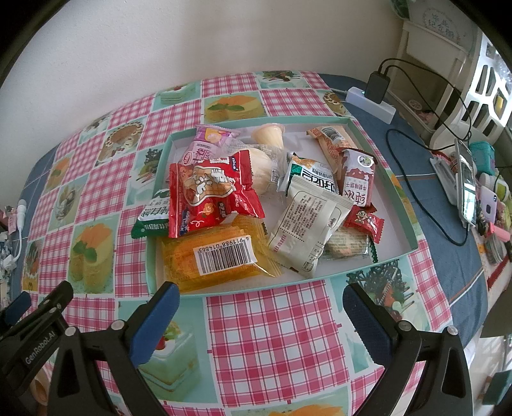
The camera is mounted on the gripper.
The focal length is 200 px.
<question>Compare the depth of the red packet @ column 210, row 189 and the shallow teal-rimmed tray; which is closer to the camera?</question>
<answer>The red packet</answer>
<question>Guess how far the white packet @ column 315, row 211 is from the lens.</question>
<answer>Around 17.2 cm</answer>
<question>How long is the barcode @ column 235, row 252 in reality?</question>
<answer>Around 4.9 cm</answer>
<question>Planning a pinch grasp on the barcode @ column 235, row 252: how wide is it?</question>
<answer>Around 2.3 cm</answer>
